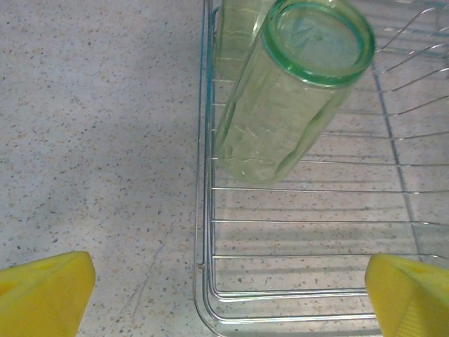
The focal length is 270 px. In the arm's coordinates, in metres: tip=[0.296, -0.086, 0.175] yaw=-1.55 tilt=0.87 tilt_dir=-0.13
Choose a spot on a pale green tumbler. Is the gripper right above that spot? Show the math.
Pale green tumbler: pixel (287, 92)
Going straight down, the gripper lands at: (197, 275)
Offset right in the image ≈ 0.035 m
Offset up in the image ≈ 0.089 m
Image right, in the arm's axes = (cos(yaw), sin(yaw)) = (cos(-1.55), sin(-1.55)) = (0.021, -1.000)
Image up, in the arm's axes = (-sin(yaw), cos(yaw)) = (1.000, 0.021)
Move = offset right × image right + offset up × image up = 0.035 × (0.021, -1.000) + 0.089 × (1.000, 0.021) = (0.090, -0.033) m
Goal = tip + move = (0.296, -0.086) + (0.090, -0.033) = (0.386, -0.119) m
Length of the move = √(0.090² + (-0.033)²) = 0.096 m
Lined up (within 0.02 m)? 0.096 ≥ 0.02, so no
